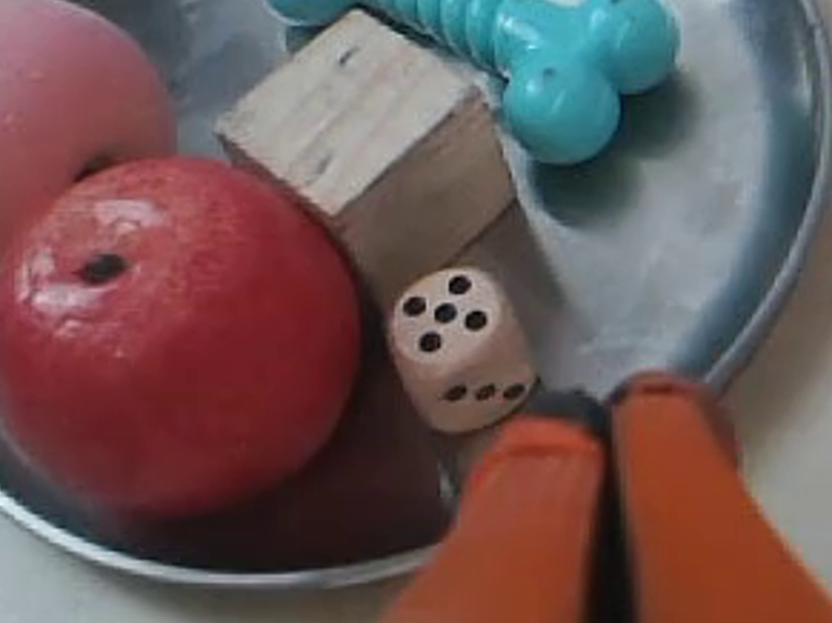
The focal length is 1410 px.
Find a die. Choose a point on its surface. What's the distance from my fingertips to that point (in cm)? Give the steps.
Where the fingertips would meet: pixel (609, 496), depth: about 12.0 cm
Die: pixel (458, 344), depth: about 32.4 cm
Forward = object depth - fingertip depth = 32.4 - 12.0 = 20.4 cm
Right of the fingertips: about -3.6 cm
Down from the fingertips: about 1.9 cm
Distance = sqrt(forward^2 + right^2 + down^2) = sqrt(20.4^2 + (-3.6)^2 + 1.9^2) = 20.8 cm
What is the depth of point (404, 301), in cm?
33.5
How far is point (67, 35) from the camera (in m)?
0.367
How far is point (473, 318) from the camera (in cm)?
33.2
